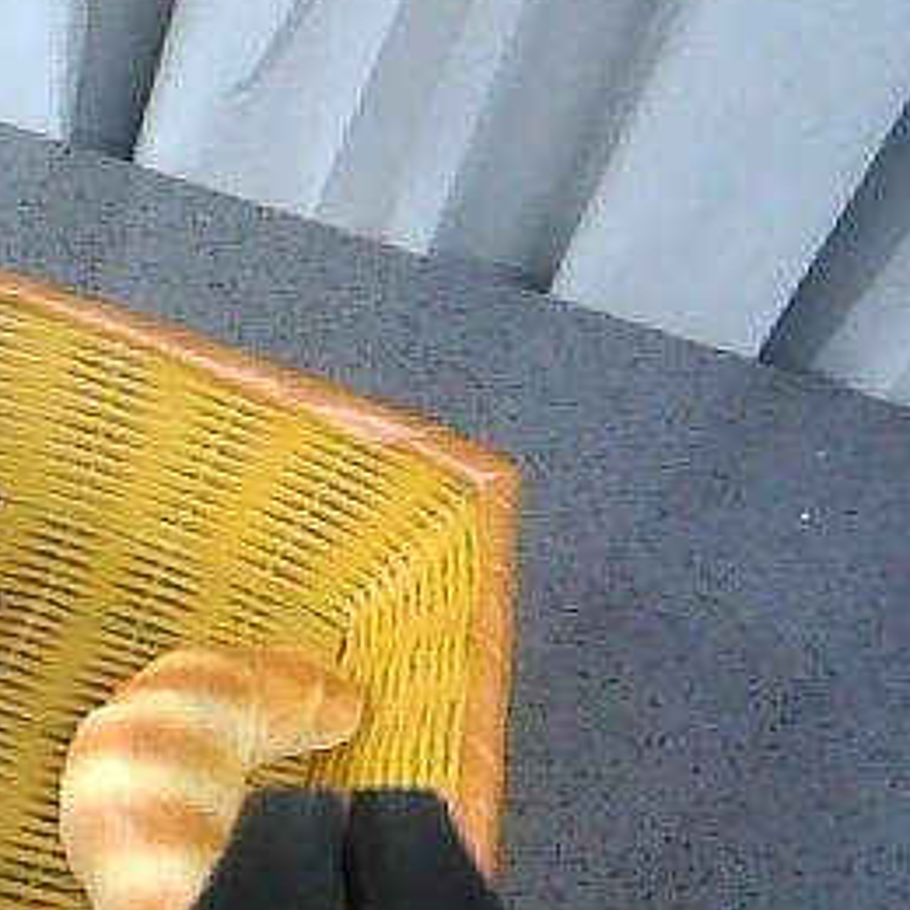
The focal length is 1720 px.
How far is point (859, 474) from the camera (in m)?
0.715
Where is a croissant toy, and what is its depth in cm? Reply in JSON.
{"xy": [162, 754], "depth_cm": 46.0}
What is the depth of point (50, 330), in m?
0.532
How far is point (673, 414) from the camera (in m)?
0.704
